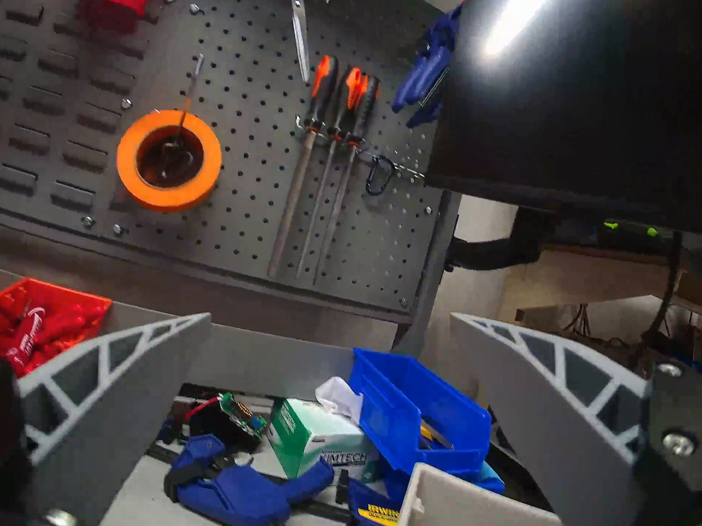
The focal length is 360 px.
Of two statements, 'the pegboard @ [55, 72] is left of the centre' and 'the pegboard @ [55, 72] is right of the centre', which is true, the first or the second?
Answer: The first
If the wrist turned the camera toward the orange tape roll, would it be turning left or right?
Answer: Left
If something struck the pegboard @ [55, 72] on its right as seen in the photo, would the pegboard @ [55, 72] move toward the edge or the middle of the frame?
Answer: The edge
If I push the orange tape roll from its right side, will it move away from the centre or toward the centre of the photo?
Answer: Away from the centre
